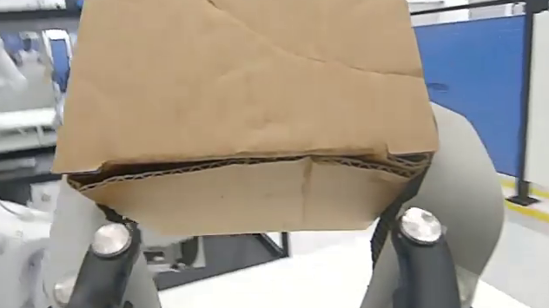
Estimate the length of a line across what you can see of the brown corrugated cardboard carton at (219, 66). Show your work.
Real span: about 7.6 cm
Edges: (72, 75), (417, 56)
Apparent span = sqrt((417 - 72)^2 + (75 - 56)^2) = 346 px
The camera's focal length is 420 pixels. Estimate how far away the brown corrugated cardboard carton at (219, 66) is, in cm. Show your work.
Depth = focal length * real span / apparent span = 420 * 7.6 / 346 = 9.2 cm
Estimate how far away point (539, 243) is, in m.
1.87
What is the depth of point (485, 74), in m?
2.40
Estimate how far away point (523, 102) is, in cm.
221.7
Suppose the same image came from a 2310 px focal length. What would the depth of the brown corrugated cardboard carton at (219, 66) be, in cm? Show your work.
Depth = focal length * real span / apparent span = 2310 * 7.6 / 346 = 50.7 cm
